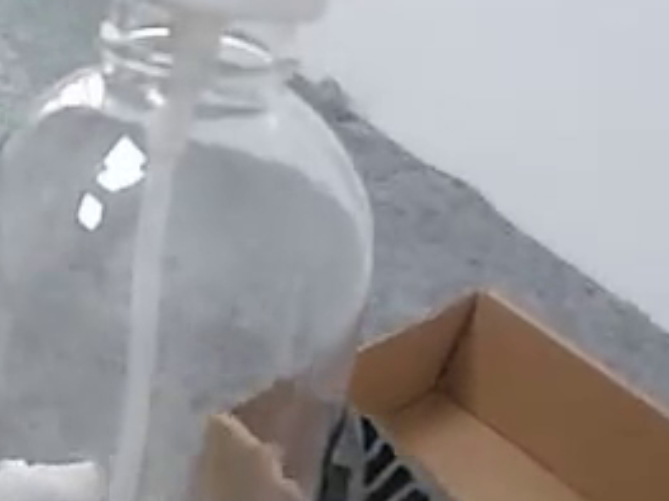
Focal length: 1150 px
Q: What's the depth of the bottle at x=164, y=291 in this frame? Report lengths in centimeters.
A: 10 centimeters, roughly.
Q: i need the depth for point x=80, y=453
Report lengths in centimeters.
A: 11 centimeters or so.
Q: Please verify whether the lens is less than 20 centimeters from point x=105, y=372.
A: yes
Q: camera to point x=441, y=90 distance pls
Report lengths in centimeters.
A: Somewhere near 69 centimeters.
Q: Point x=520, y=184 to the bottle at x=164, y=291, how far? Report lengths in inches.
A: The distance is about 23 inches.
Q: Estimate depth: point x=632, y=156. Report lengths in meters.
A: 0.63 meters from the camera.
